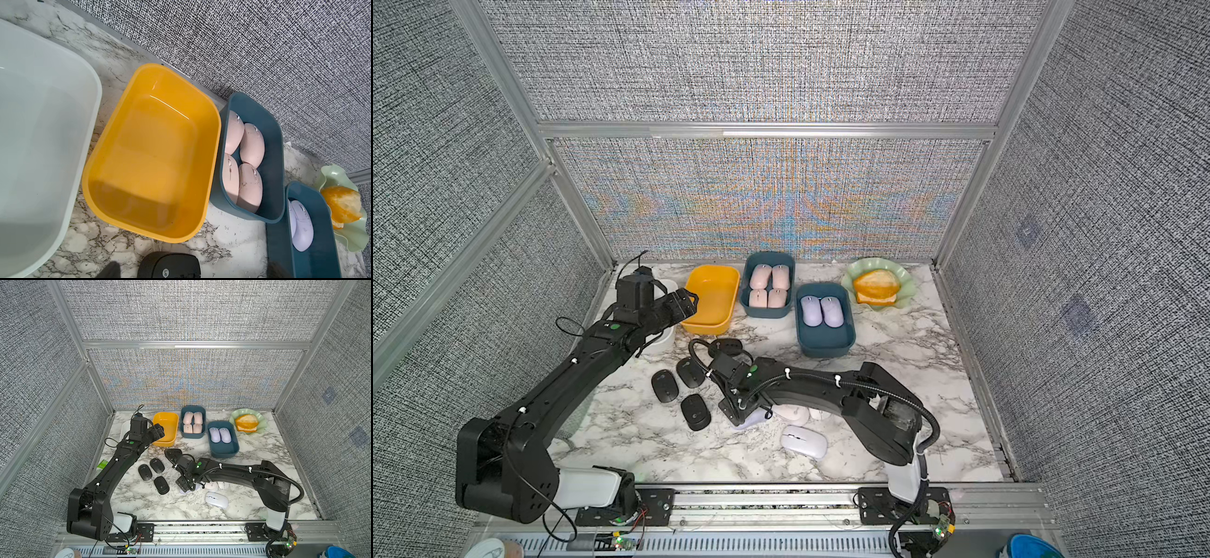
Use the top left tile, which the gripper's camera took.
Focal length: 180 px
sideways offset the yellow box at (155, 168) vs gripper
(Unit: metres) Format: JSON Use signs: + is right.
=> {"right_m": -0.057}
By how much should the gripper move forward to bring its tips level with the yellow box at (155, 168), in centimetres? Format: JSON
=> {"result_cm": 20.9}
